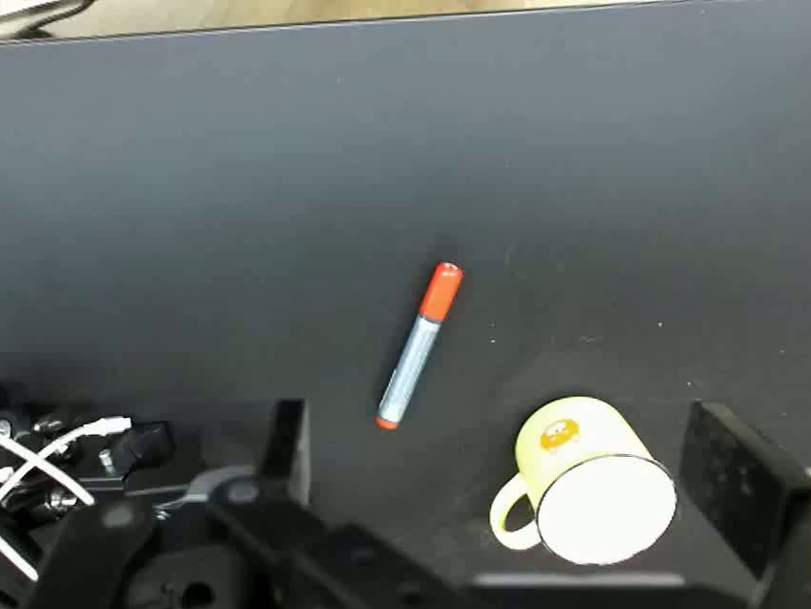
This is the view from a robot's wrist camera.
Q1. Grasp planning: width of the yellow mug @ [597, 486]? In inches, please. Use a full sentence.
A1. Measured across, the yellow mug @ [597, 486] comes to 4.3 inches.

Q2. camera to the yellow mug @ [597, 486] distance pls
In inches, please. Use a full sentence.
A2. Relative to the camera, the yellow mug @ [597, 486] sits at a depth of 18.1 inches.

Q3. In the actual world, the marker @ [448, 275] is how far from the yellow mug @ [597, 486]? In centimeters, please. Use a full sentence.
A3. Between the marker @ [448, 275] and the yellow mug @ [597, 486], the distance is 16.9 centimeters.

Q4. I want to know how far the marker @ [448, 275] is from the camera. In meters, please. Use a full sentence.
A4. In camera coordinates, the marker @ [448, 275] has a depth of 0.461 meters.

